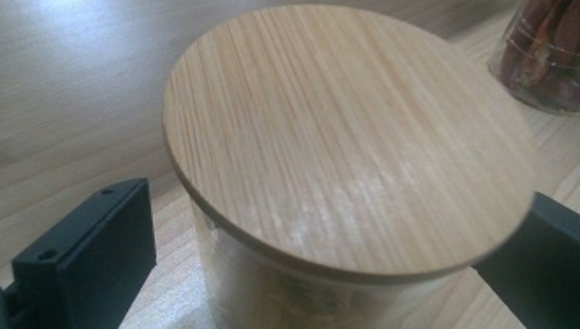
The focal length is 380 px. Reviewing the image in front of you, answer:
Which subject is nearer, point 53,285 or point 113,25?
point 53,285

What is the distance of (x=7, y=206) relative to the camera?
5.48 inches

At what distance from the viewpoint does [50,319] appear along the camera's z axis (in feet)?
0.20

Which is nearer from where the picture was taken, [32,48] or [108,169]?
[108,169]

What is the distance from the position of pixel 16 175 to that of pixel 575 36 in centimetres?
25.4

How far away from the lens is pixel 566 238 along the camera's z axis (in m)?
0.07

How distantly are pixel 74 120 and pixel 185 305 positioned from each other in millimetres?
104

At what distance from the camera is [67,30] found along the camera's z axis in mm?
216

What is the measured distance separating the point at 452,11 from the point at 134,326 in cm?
27.2

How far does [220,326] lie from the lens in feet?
0.37

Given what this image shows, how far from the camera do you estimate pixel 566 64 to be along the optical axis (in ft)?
0.63

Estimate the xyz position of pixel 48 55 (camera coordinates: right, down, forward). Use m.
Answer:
(-0.129, -0.058, 0.200)

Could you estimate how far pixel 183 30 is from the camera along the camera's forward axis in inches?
8.86

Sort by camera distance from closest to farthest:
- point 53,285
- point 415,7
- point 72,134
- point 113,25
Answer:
point 53,285
point 72,134
point 113,25
point 415,7

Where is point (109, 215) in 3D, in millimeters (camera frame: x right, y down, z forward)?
(-35, 10, 73)

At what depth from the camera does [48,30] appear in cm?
21.4

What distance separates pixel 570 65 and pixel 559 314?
0.553 feet

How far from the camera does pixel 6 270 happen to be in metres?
0.12

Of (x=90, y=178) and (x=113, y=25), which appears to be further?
(x=113, y=25)

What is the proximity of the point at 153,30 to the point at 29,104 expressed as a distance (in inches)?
3.20

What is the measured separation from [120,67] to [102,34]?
3.5cm

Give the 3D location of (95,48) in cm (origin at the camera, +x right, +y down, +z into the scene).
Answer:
(-10.7, -6.4, 20.7)

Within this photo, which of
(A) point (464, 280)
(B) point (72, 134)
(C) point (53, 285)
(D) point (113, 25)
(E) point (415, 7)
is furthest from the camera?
(E) point (415, 7)
